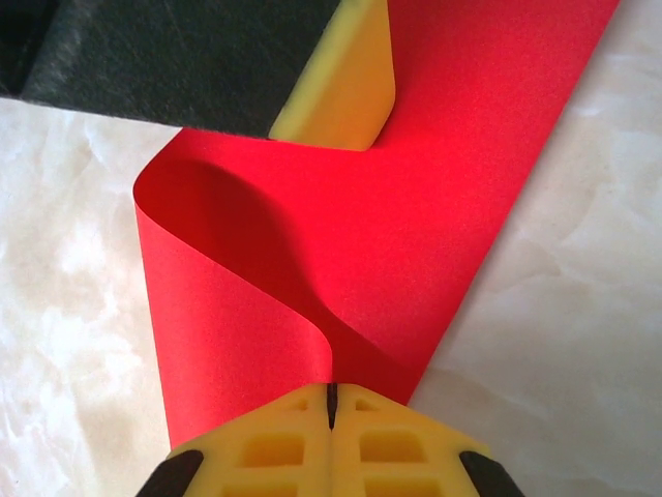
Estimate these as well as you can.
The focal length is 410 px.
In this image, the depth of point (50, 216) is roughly 15.6 cm.
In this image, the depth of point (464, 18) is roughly 9.7 cm.
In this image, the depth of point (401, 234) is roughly 9.8 cm.
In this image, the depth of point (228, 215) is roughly 11.7 cm.
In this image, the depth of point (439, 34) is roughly 10.0 cm.
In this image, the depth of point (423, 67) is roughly 10.0 cm.
